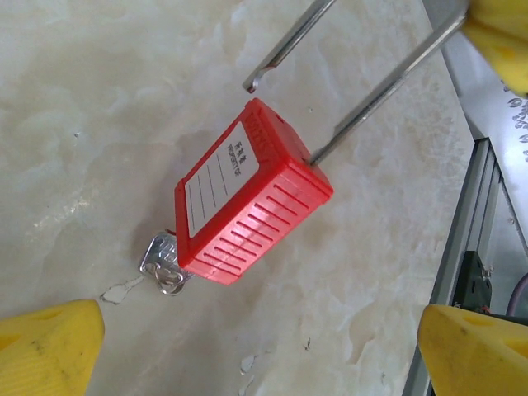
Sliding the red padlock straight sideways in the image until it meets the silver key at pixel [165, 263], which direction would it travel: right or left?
left
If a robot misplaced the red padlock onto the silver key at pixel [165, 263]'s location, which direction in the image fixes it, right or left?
right
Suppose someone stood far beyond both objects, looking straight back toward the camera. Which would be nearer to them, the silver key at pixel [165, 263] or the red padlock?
the silver key
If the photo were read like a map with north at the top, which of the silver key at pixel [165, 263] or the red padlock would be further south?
the silver key
